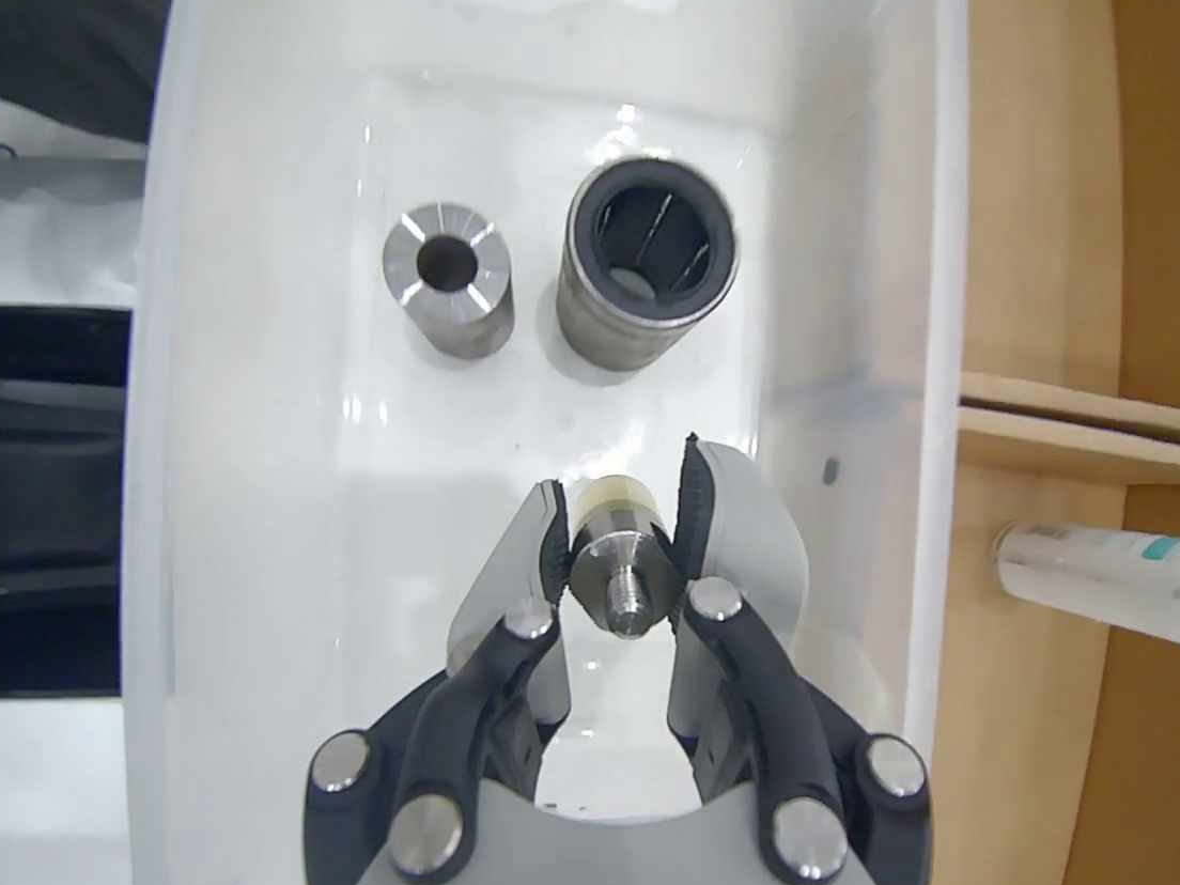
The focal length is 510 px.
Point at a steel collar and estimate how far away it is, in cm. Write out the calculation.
Location: (447, 279)
Opposite edges: (388, 285), (511, 277)
Apparent size = √((511 - 388)² + (285 - 277)²) = 123 px
Real size ≈ 3.7 cm
Distance = focal length · real size / apparent size = 510 · 3.7 / 123 = 15.3 cm
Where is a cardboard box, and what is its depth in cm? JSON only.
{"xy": [1053, 743], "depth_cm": 27.2}
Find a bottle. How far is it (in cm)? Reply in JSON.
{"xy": [1130, 572], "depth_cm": 19.0}
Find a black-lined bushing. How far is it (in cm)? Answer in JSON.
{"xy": [648, 262], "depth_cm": 19.1}
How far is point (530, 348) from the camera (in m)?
0.212
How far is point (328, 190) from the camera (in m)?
0.191
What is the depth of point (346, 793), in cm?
6.6
